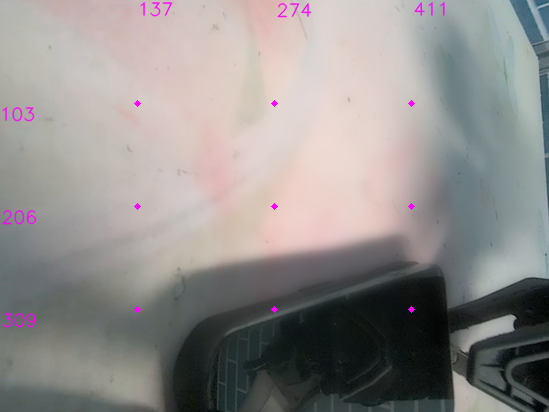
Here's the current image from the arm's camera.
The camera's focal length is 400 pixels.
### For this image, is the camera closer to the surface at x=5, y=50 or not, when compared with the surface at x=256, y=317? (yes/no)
Yes

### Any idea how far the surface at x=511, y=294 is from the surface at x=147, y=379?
184 millimetres

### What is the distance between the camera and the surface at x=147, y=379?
90 millimetres

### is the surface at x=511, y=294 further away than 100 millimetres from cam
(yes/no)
Yes

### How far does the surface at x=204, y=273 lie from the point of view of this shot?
107 millimetres

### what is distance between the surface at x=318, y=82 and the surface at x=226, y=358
105 millimetres

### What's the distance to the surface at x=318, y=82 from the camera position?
162 millimetres

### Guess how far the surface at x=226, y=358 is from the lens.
101 millimetres

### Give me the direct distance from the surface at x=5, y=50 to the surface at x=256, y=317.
84 millimetres

